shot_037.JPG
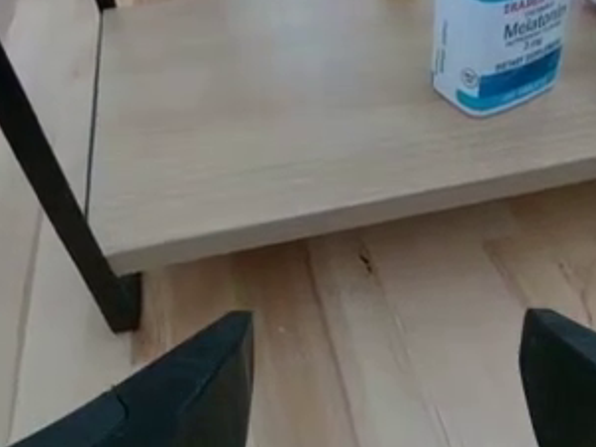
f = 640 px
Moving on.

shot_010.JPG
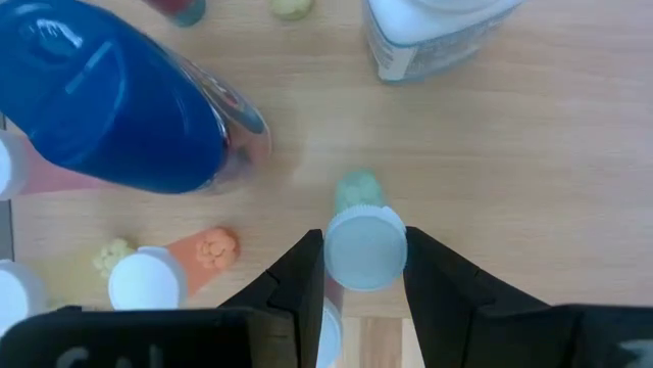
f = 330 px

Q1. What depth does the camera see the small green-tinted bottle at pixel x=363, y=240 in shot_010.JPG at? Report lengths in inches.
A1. 3.9 in.

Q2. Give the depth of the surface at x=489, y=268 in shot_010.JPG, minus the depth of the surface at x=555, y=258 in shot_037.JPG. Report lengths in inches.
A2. -4.3 in.

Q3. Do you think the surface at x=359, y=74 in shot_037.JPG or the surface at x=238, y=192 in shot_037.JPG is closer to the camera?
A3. The surface at x=238, y=192 in shot_037.JPG.

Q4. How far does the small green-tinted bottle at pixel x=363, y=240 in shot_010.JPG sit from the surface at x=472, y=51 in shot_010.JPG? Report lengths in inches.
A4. 4.0 in.

